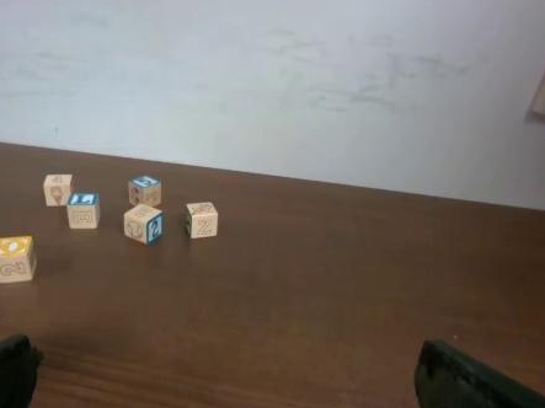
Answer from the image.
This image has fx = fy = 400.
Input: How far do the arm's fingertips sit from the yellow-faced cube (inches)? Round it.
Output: ~13 inches
